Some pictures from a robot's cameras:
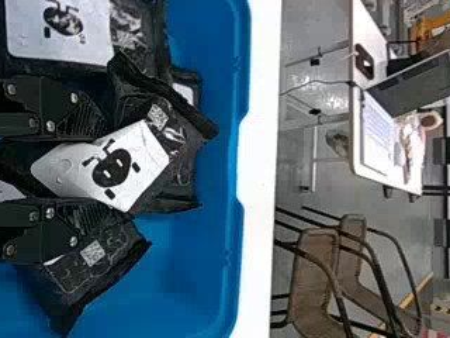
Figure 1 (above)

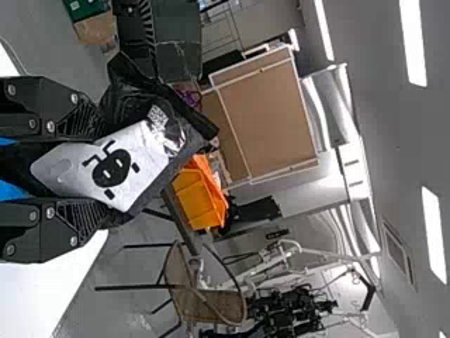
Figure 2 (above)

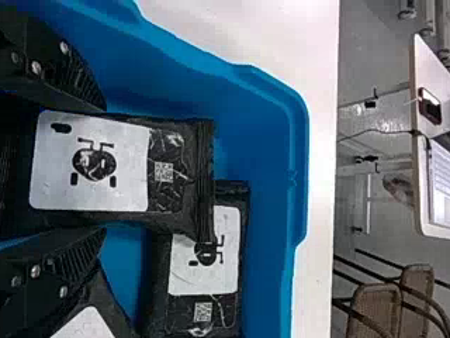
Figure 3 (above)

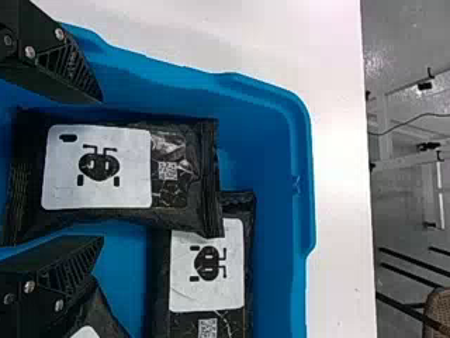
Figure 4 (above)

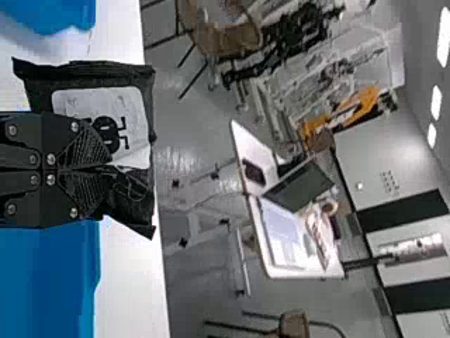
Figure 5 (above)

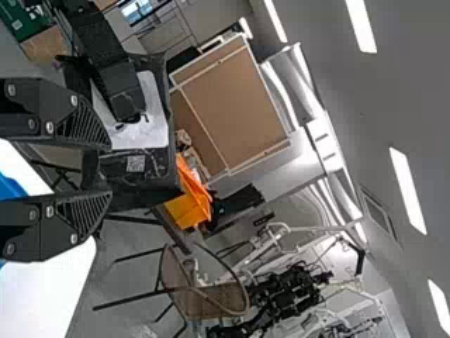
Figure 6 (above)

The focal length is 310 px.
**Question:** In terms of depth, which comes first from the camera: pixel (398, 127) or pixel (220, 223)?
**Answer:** I'd say pixel (398, 127).

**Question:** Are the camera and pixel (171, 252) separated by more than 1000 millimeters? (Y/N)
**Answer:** Y

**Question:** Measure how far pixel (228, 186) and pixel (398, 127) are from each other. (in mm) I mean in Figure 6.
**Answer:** Around 2847 millimeters.

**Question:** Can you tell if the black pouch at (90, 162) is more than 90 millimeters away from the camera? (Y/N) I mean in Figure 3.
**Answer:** Y

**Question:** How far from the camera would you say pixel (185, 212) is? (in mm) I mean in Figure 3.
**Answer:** 209 millimeters or so.

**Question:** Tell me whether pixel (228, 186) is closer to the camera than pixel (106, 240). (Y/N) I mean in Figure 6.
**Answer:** N

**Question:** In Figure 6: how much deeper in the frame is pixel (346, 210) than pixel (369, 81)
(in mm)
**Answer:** It's 2151 millimeters deeper.

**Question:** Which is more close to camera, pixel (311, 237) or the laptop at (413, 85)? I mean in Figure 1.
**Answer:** Should be the laptop at (413, 85).

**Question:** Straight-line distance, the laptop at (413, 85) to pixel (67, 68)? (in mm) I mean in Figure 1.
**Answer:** 1110 millimeters

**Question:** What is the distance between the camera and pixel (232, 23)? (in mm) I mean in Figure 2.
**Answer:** It's 5060 millimeters away.

